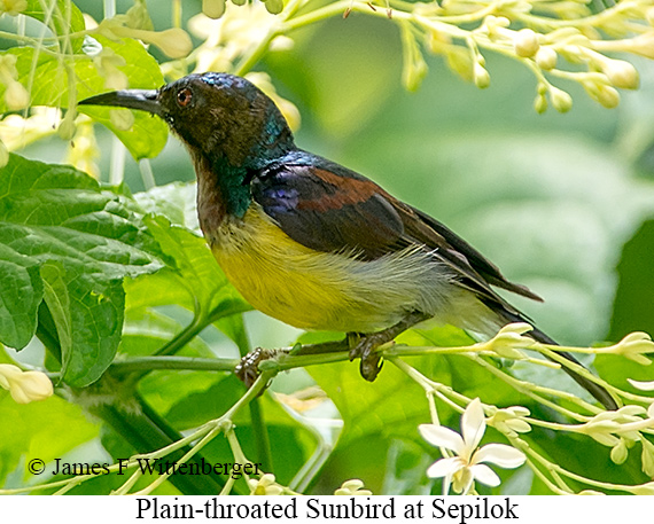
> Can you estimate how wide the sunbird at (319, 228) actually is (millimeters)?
approximately 34 mm
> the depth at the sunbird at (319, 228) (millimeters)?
approximately 282 mm
